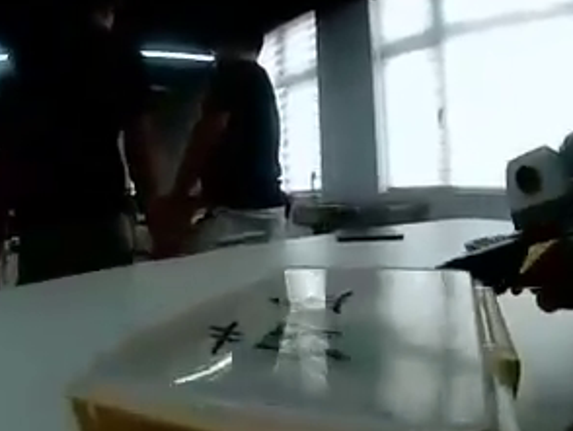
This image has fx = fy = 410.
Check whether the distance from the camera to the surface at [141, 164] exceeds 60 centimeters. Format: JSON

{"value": true}

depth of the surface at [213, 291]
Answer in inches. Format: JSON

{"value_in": 26.3}

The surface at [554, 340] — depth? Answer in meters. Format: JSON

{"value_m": 0.332}

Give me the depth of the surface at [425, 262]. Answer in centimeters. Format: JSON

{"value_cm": 79.4}

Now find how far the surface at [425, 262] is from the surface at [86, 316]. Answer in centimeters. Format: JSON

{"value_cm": 63.5}

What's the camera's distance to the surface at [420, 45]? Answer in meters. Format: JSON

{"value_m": 2.759}

